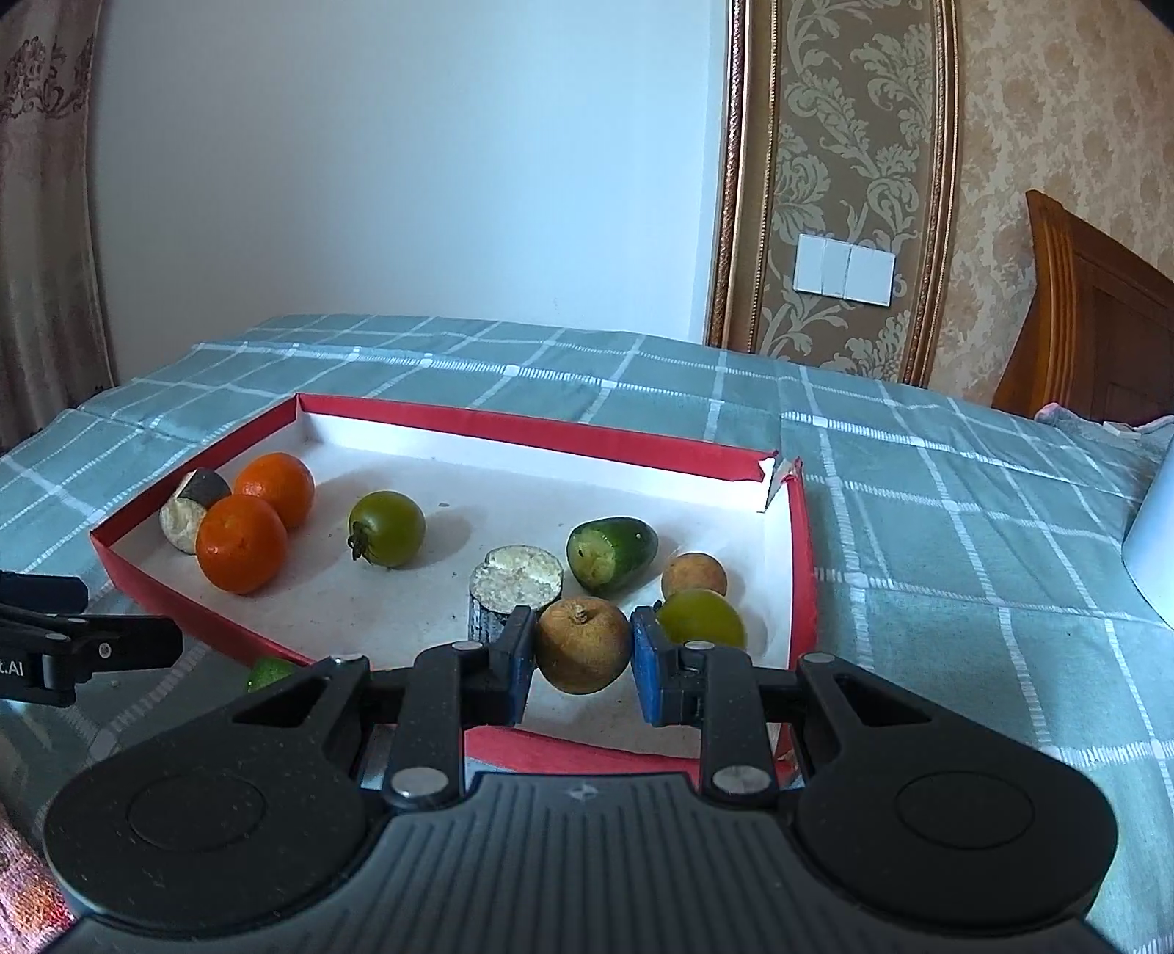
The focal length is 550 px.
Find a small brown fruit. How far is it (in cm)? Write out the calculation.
Position in the image: (585, 634)
Opposite edges: (584, 596), (584, 693)
Apparent size = 693 - 596 = 97 px
Real size: about 2.3 cm
Depth = focal length * real size / apparent size = 550 * 2.3 / 97 = 13.0 cm
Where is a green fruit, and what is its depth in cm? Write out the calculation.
Position in the image: (385, 525)
Opposite edges: (376, 564), (395, 491)
Apparent size = sqrt((395 - 376)^2 + (564 - 491)^2) = 75 px
Real size: about 3.3 cm
Depth = focal length * real size / apparent size = 550 * 3.3 / 75 = 24.2 cm
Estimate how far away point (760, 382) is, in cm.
48.9
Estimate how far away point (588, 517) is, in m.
0.28
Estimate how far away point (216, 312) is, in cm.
84.2
